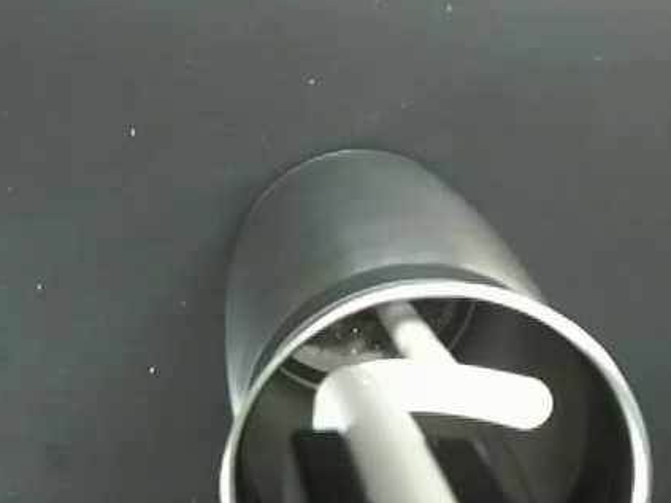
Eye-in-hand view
How far does point [283, 86] lie from the point of view of this shot?
A: 45.0 cm B: 30.9 cm
A
Say the depth of point [24, 249].
A: 45.5 cm B: 19.4 cm C: 29.7 cm D: 12.6 cm
A
Does point [187, 176] fall at a range of less than 70 cm from the camera?
A: Yes B: No
A
Find the depth of point [53, 29].
A: 44.2 cm B: 21.1 cm
A
